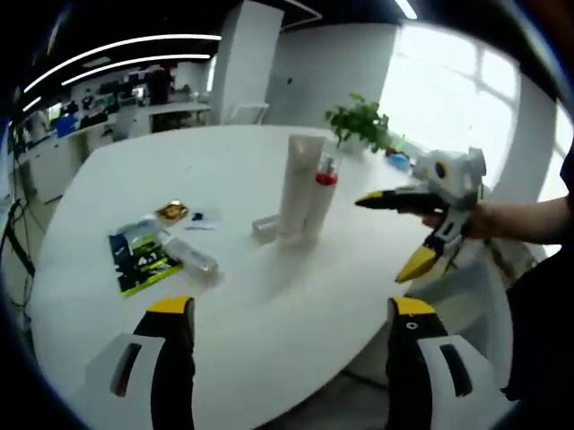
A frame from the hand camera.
Operator: Where along the depth axis is the tall white tube at pixel 297,186, counting from the camera? Tell me briefly.
Robot: About 25.8 cm.
Operator: Where along the depth axis is point 239,236, counting from the camera? Tell me briefly.
Robot: About 32.6 cm.
Operator: Where along the depth axis is the green-and-black packet at pixel 143,265, counting from the camera? Tell me briefly.
Robot: About 22.0 cm.
Operator: Where along the depth axis is the round white table at pixel 269,305, counting from the camera? Tell me briefly.
Robot: About 23.1 cm.
Operator: Where along the depth axis is the pump bottle at pixel 319,204, counting from the camera? Tell me briefly.
Robot: About 30.2 cm.
Operator: Where along the depth axis is the potted green plant at pixel 358,121, counting from the camera? Tell me briefly.
Robot: About 84.3 cm.
Operator: Please report the distance between the lens and the small gold sachet at pixel 171,211. Tell me briefly.
Robot: Roughly 33.4 cm.
Operator: I'm trying to figure out if point 365,180 or point 368,76 is closer to the camera. Which? Tell me briefly.
Robot: It's point 365,180.
